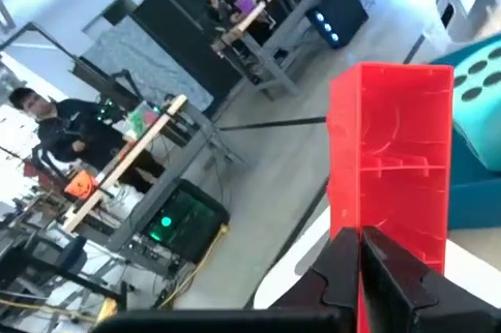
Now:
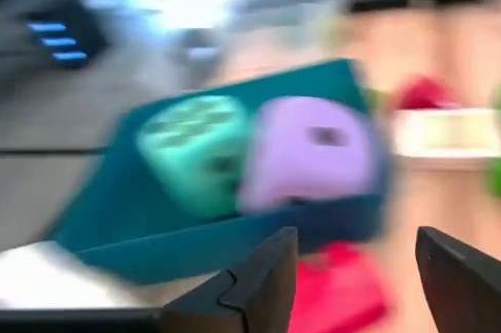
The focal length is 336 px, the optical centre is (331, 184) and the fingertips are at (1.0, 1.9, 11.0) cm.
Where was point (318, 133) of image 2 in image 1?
out of view
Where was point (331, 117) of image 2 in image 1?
out of view
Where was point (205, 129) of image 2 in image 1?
out of view
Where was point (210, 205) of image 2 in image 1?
out of view
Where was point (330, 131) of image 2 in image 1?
out of view
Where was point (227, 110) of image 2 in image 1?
out of view
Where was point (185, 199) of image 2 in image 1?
[481, 152]
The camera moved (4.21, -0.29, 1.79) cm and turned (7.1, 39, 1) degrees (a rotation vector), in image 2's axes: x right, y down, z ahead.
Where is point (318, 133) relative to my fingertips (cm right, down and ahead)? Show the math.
Same point in image 1: out of view, so can't triangulate
Depth ≈ 22.5 cm
Right of the camera = (x − centre x) × depth ÷ focal length = (318 − 331) × 22.5 ÷ 336 = -0.9 cm
Down from the camera = (y − centre y) × depth ÷ focal length = (133 − 184) × 22.5 ÷ 336 = -3.4 cm
Offset = (right, down, depth) − fingertips = (-0.9, -3.4, 22.5) − (1.0, 1.9, 11.0) = (-1.9, -5.3, 11.5) cm
Is that point where the fingertips would close? no
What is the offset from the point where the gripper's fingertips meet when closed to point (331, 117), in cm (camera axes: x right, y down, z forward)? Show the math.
Same point in image 1: out of view, so can't triangulate
Depth ≈ 24.1 cm
Right of the camera = (x − centre x) × depth ÷ focal length = (331 − 331) × 24.1 ÷ 336 = 0.0 cm
Down from the camera = (y − centre y) × depth ÷ focal length = (117 − 184) × 24.1 ÷ 336 = -4.8 cm
Offset = (right, down, depth) − fingertips = (0.0, -4.8, 24.1) − (1.0, 1.9, 11.0) = (-1.0, -6.7, 13.1) cm
Is that point where the fingertips would close? no
